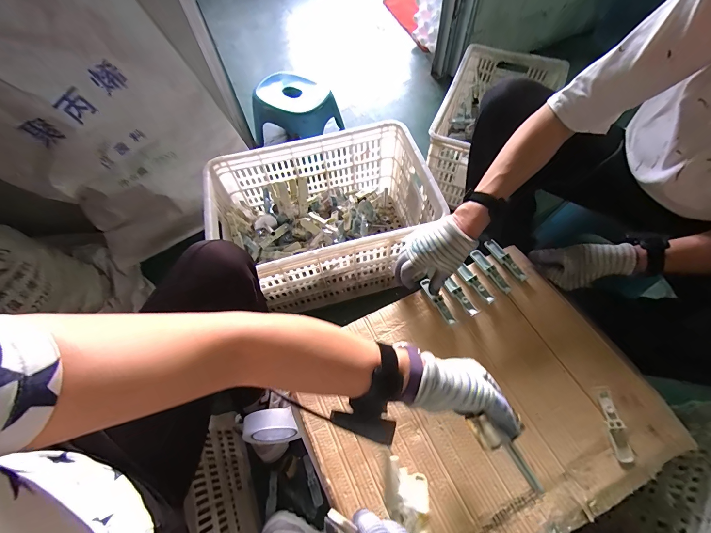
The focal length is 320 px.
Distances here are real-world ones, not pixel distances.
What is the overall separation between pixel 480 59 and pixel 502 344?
93.1 cm

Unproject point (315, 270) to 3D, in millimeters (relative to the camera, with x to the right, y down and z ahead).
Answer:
(-91, 8, 729)

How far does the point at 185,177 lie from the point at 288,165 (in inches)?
15.66

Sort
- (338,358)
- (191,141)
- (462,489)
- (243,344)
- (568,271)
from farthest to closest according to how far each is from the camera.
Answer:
(191,141) > (568,271) > (462,489) > (338,358) > (243,344)

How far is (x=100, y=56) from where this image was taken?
0.76 meters

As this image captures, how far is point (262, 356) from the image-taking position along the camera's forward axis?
28.2 centimetres

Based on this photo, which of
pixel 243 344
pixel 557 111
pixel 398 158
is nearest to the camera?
pixel 243 344

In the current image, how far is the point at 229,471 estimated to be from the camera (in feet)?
2.12

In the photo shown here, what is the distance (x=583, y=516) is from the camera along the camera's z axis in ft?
1.41

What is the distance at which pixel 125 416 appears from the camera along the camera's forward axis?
22.1cm

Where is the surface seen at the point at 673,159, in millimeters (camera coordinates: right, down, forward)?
(529, -178, 526)

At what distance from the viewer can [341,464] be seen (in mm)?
470

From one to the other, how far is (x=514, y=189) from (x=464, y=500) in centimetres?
48.6

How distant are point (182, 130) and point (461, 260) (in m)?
0.93

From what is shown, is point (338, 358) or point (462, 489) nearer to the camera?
point (338, 358)

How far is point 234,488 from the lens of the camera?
640 mm

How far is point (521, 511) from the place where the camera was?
43.5 centimetres

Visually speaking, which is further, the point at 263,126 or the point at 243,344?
the point at 263,126

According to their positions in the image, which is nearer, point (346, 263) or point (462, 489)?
point (462, 489)

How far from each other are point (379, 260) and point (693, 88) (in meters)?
0.58

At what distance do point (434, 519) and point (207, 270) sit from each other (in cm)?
47.2

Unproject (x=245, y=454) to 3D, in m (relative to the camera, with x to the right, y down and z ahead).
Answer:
(-0.272, 0.463, 0.780)

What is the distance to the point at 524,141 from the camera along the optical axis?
0.51 meters
